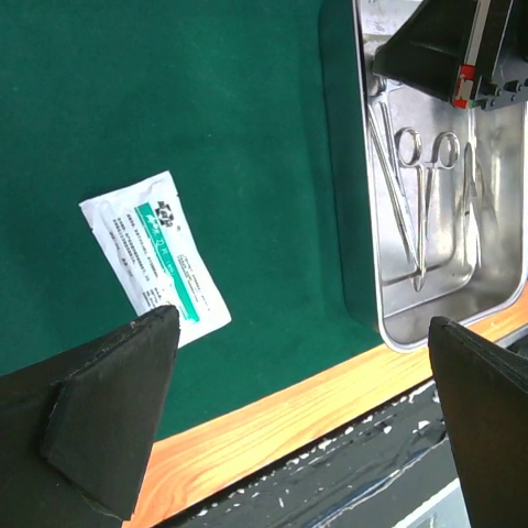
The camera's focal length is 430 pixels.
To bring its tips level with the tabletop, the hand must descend 11.9 centimeters.
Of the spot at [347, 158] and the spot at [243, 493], the spot at [347, 158] is higher.
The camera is 24.2 centimeters above the tabletop.
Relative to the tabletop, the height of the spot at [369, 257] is 4.1 centimeters.
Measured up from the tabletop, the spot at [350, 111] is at 3.5 centimeters.
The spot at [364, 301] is 3.0 centimeters above the tabletop.
